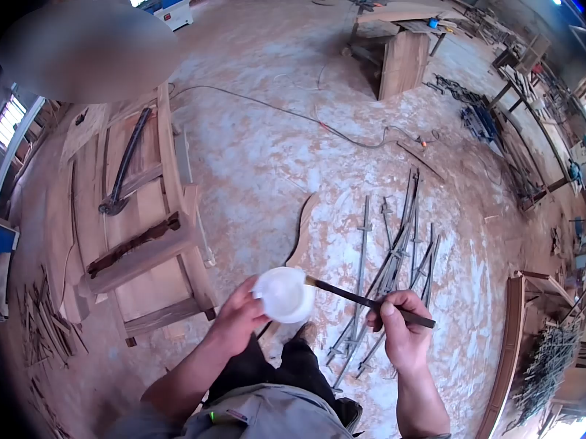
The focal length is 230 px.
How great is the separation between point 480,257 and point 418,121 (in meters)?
1.289

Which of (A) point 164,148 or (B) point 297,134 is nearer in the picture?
(A) point 164,148

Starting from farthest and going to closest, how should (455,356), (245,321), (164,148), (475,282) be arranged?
1. (475,282)
2. (455,356)
3. (164,148)
4. (245,321)

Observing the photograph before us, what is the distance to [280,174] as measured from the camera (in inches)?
58.30

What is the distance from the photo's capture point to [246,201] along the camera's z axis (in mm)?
1429

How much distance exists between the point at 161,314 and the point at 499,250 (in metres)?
2.214

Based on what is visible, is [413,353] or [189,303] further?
[189,303]

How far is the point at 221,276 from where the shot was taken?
4.227 ft

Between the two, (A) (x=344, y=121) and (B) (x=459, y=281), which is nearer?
(B) (x=459, y=281)

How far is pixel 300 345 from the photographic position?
3.486ft

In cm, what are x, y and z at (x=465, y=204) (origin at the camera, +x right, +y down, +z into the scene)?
(138.1, -13.5, 141.9)

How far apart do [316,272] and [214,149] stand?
1119mm

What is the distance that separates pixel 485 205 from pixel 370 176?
3.605 feet

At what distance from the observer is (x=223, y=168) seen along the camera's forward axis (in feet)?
4.896

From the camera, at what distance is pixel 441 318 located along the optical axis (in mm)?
1177

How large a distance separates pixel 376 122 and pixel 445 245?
3.610 ft

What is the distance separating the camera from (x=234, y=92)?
166.5 cm

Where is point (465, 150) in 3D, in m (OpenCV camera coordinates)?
(1.616, -0.670, 1.591)

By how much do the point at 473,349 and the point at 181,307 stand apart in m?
1.840

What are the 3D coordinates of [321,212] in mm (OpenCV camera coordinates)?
(181, -44, 1407)

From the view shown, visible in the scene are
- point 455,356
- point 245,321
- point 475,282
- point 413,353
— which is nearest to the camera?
point 413,353

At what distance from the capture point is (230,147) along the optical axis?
1.517m

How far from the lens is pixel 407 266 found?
50.98 inches
